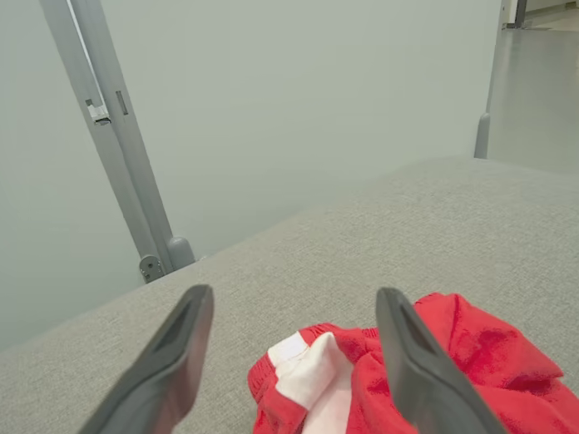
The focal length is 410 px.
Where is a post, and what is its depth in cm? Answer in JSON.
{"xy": [116, 159], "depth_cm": 63.2}
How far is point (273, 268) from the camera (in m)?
0.41
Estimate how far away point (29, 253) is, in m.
0.61
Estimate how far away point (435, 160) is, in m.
0.63
